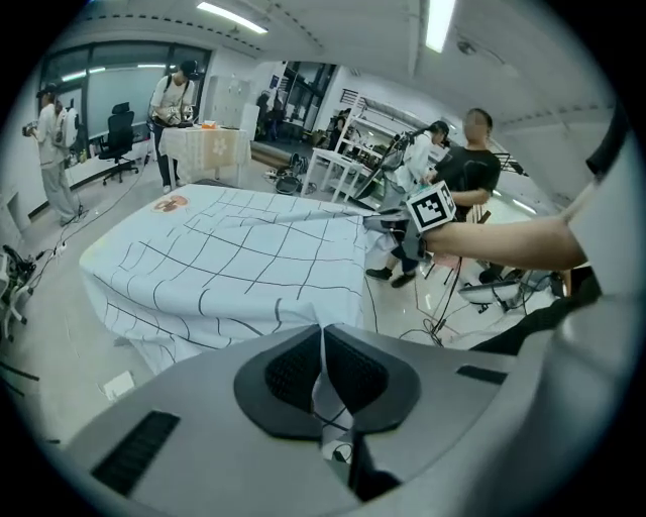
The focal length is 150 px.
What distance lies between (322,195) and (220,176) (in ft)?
5.709

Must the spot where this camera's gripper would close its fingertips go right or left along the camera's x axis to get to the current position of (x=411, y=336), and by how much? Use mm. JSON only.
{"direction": "right", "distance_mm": 951}

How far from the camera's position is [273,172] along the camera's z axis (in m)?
2.682

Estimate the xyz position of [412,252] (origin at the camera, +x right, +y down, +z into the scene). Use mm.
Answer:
(204, -1, 307)

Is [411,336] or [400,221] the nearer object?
[400,221]

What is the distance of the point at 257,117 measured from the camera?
319.0 cm

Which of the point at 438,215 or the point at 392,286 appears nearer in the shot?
the point at 438,215

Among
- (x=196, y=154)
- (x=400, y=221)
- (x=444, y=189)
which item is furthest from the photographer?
(x=196, y=154)

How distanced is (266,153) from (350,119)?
7.004 feet

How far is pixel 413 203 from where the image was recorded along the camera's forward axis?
24.2cm

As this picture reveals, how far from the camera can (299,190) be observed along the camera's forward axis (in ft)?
7.848

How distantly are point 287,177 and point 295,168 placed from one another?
3.058 ft

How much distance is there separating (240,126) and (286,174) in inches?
85.64

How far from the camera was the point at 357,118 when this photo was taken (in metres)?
1.996

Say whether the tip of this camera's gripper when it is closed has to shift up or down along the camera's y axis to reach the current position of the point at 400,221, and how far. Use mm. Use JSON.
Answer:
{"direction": "up", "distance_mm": 123}

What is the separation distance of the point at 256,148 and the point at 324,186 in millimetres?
2123

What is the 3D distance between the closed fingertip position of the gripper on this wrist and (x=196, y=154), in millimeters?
1752

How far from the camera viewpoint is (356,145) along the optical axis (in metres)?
2.268

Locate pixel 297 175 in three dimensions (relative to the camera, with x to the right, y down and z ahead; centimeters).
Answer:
(-50.1, -169.1, 303.5)

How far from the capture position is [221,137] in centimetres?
114.1

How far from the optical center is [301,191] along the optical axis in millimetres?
2405

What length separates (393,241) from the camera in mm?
351

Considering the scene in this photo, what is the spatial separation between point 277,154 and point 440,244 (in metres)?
3.873

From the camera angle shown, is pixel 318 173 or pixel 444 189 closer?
pixel 444 189

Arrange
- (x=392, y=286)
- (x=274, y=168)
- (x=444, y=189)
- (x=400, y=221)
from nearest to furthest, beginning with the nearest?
(x=444, y=189) → (x=400, y=221) → (x=392, y=286) → (x=274, y=168)

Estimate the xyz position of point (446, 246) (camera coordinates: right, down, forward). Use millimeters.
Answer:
(251, -13, 252)

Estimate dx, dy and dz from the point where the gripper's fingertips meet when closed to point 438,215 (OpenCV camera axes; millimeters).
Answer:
(200, -121, 114)
